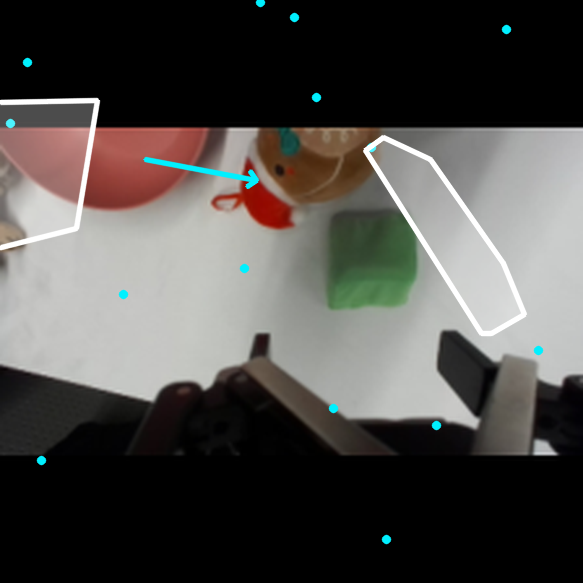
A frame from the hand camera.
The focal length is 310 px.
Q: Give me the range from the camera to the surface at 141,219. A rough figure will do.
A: I'd estimate 31 cm.
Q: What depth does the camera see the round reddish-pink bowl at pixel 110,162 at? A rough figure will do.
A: Roughly 29 cm.
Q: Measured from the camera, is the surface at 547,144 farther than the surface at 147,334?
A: no
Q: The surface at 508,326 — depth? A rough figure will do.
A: Roughly 34 cm from the viewpoint.
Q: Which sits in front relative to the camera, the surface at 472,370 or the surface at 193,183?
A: I'd say the surface at 472,370.
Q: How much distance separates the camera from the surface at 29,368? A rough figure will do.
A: 38 cm, roughly.
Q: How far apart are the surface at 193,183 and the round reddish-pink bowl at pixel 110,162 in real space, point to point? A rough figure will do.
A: Just about 8 cm.
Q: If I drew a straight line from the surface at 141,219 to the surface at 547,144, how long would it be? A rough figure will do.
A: Approximately 39 cm.
